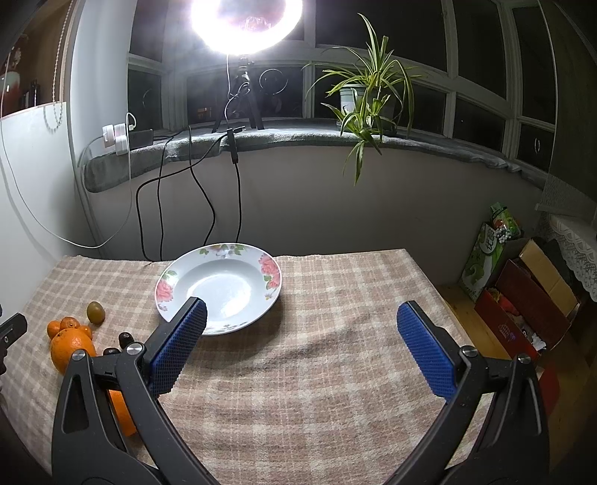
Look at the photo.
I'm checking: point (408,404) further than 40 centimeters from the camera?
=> No
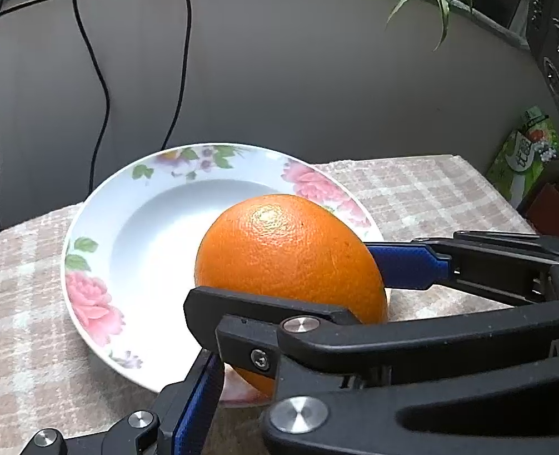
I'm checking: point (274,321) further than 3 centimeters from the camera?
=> Yes
